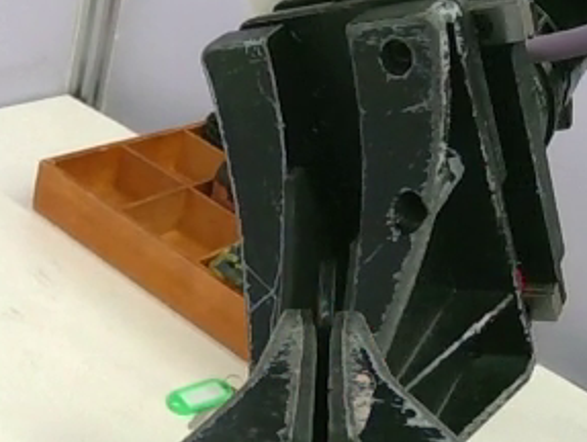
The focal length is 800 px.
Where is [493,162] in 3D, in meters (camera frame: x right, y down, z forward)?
(0.047, -0.013, 0.183)

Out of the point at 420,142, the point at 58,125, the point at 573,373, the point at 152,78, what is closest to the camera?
the point at 420,142

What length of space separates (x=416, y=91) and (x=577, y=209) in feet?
2.003

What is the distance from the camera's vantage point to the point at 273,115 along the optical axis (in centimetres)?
18.9

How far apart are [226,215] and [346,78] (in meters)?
0.507

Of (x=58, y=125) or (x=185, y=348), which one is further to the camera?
(x=58, y=125)

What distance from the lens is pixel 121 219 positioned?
64.0cm

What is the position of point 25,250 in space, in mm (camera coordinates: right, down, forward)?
(-213, 24, 648)

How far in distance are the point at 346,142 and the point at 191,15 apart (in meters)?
0.728

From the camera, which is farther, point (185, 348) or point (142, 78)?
point (142, 78)

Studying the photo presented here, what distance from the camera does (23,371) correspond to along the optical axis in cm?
53.5

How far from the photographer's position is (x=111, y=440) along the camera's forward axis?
503 mm

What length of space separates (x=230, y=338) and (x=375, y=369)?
50.1 cm

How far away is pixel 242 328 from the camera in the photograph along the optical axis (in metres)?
0.596

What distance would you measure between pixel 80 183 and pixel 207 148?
132 mm

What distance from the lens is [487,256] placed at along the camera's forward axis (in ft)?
0.623

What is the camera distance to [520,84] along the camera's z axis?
0.183 meters

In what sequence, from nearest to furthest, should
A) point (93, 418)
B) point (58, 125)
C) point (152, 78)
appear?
point (93, 418) < point (58, 125) < point (152, 78)

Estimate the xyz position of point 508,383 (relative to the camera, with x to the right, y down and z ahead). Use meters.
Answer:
(0.054, 0.041, 0.198)

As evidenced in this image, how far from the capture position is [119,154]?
74.7cm

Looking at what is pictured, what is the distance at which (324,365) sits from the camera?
4.75 inches

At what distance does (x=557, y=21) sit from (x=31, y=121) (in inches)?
27.29

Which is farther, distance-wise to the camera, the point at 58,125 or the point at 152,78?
the point at 152,78
